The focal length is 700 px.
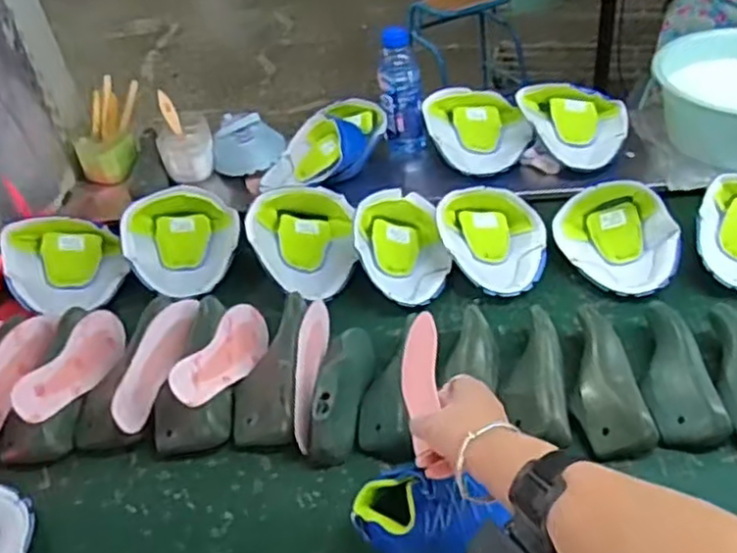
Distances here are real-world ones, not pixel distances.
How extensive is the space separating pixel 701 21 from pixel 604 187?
58.4 cm

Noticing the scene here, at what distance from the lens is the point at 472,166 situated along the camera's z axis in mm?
1150

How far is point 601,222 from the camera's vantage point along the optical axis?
3.261ft

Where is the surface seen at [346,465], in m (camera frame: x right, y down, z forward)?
(-0.023, 0.210, 0.786)

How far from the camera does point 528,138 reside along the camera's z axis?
3.854 ft

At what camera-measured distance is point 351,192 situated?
1.209 meters

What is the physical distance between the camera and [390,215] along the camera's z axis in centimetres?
104.7

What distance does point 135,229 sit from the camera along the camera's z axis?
1.098m

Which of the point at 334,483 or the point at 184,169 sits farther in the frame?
the point at 184,169

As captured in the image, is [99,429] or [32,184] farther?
[32,184]

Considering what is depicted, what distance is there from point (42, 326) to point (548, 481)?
0.762m

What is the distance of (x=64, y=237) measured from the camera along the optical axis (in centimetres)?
111.6

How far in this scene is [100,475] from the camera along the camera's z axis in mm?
834

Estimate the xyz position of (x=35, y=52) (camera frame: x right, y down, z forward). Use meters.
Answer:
(-0.538, -0.365, 1.197)

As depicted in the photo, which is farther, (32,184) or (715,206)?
(32,184)

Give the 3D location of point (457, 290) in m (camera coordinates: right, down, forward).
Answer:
(0.126, 0.020, 0.978)

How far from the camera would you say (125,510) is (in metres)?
0.783

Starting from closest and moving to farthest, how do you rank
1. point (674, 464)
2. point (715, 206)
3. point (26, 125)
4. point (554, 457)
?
1. point (554, 457)
2. point (674, 464)
3. point (715, 206)
4. point (26, 125)

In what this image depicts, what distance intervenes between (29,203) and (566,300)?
823mm

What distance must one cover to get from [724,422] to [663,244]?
29.4 cm

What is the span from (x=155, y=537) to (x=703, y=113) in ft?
3.267

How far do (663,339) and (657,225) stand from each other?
20.2 cm

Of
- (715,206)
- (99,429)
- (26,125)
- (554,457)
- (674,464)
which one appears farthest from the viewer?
(26,125)
